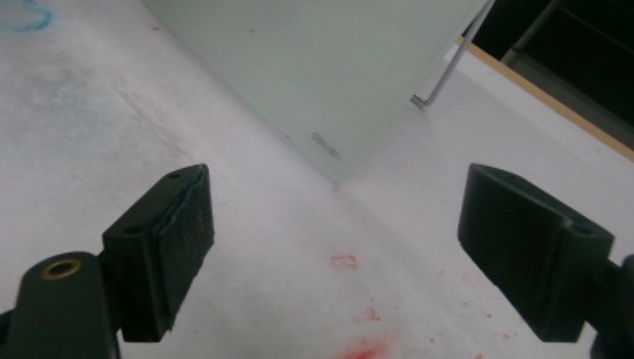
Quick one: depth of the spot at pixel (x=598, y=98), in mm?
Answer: 1421 millimetres
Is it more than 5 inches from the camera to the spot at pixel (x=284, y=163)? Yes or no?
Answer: yes
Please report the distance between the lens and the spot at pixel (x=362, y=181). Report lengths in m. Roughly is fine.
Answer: 0.22 metres
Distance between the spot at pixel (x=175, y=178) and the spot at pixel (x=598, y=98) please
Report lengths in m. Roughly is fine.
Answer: 1.78 metres
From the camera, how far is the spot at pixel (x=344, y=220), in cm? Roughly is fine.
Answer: 20 centimetres
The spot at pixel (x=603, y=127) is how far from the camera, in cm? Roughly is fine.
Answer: 146 centimetres
